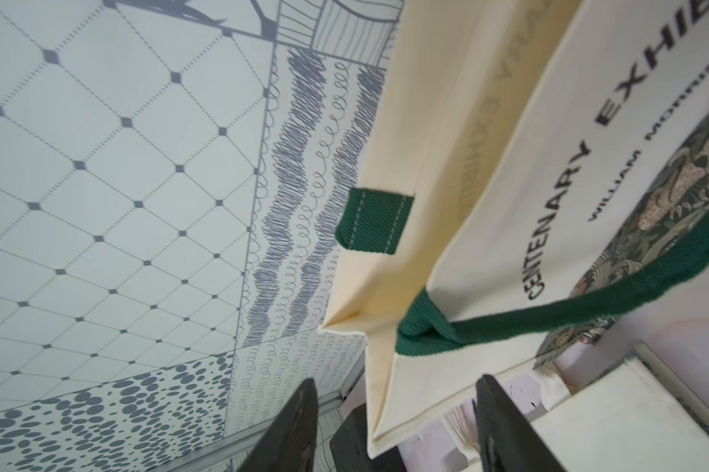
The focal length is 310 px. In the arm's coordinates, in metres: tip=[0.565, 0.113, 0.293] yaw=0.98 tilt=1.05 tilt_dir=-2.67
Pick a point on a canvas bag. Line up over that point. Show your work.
Canvas bag: pixel (519, 154)
Spot straight below the gripper: (684, 285)
Error right in the picture ≈ 0.012 m, ignoring height (the point only appears left of the landing spot because of the viewpoint)
Error up in the picture ≈ 0.070 m
Picture right, in the arm's axes = (cos(yaw), sin(yaw)) = (cos(0.98), sin(0.98)) = (0.557, 0.830)
Picture up, in the arm's axes = (-sin(yaw), cos(yaw)) = (-0.830, 0.557)
Move = error right × picture right + error up × picture up = 0.012 × (0.557, 0.830) + 0.070 × (-0.830, 0.557) = (-0.051, 0.049) m
Target = tip + move = (0.565, 0.113) + (-0.051, 0.049) = (0.514, 0.162) m
Length of the move = √((-0.051)² + 0.049²) = 0.071 m
Lined up to begin with (within 0.02 m)? 0.071 ≥ 0.02, so no
